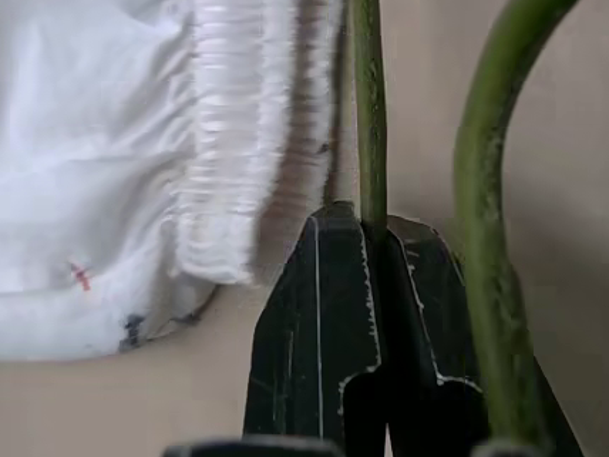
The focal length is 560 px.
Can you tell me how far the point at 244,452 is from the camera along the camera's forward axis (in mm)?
49

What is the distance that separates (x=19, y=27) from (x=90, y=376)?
0.10 m

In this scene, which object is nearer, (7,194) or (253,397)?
(253,397)

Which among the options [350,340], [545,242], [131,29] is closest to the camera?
[350,340]

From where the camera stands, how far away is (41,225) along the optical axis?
0.16 meters

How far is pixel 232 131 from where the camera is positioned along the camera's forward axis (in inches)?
4.78

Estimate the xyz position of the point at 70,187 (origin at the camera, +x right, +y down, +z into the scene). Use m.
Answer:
(-0.061, -0.011, 0.148)

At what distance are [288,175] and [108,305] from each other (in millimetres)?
62

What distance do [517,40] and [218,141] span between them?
8.0 centimetres

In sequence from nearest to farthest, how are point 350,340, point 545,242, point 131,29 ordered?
point 350,340 → point 545,242 → point 131,29

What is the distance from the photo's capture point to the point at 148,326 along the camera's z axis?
14.5 centimetres

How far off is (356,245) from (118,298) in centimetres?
8.8

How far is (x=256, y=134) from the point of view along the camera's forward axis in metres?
0.12

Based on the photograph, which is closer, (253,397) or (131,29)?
(253,397)

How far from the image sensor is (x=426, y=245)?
75 mm

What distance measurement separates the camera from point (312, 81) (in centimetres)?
11.6

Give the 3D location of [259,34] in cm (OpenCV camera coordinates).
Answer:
(-0.9, -4.1, 11.7)

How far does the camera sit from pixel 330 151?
0.391ft

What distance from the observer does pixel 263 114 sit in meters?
0.12

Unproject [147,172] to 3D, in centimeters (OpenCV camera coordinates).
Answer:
(-3.6, -1.3, 13.2)

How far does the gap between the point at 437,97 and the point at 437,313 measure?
0.186 feet

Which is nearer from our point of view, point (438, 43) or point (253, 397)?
point (253, 397)

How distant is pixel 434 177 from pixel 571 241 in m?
0.03
